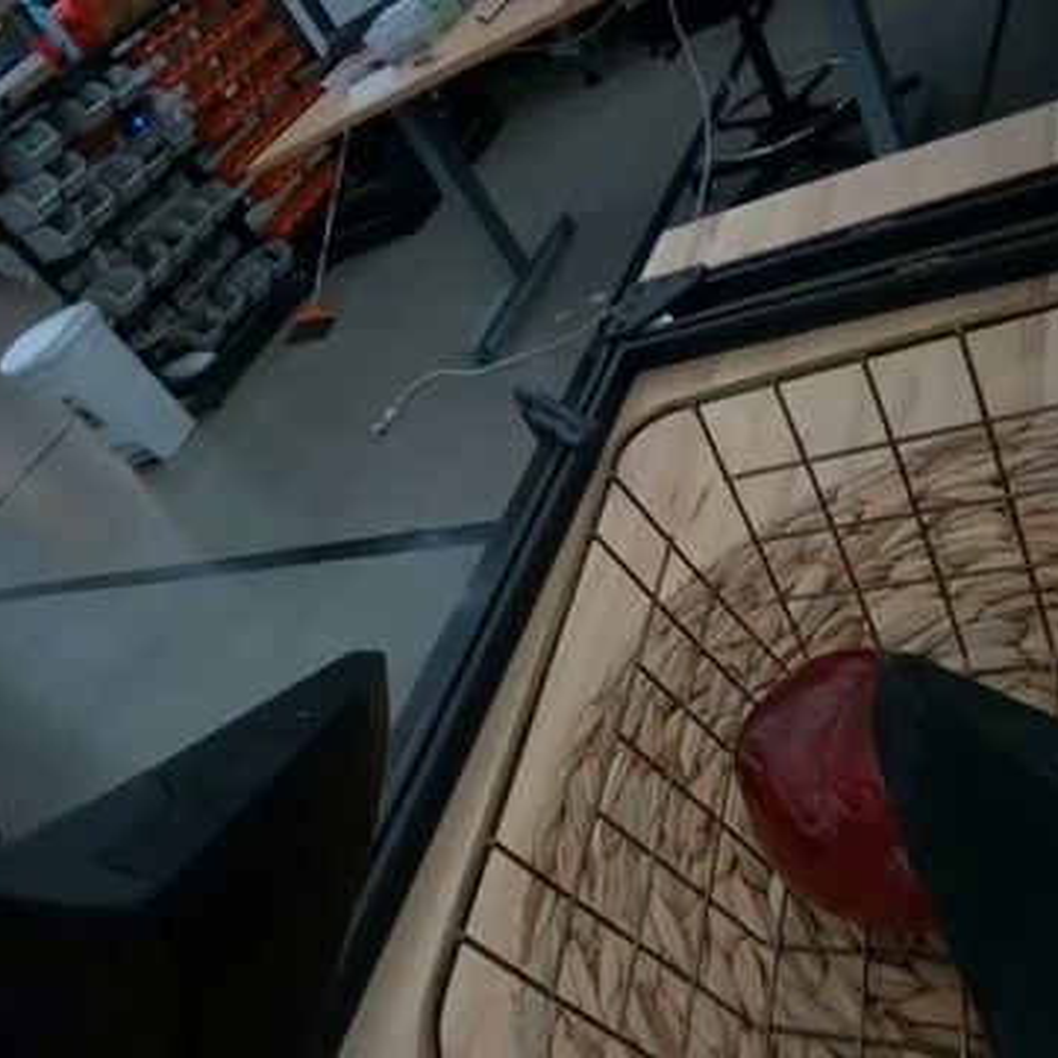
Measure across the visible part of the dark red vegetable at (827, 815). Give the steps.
Real size: about 7.0 cm
Edges: (795, 671), (850, 917)
Size in the image = sqrt((850 - 795)^2 + (917 - 671)^2) = 252 px
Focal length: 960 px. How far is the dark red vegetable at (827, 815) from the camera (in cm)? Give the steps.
Depth = focal length * real size / size in the image = 960 * 7.0 / 252 = 26.7 cm
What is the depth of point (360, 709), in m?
0.09
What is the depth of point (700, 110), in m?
3.36
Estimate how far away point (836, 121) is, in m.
2.47
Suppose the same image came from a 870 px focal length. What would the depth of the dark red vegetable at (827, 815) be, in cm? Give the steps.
Depth = focal length * real size / size in the image = 870 * 7.0 / 252 = 24.2 cm
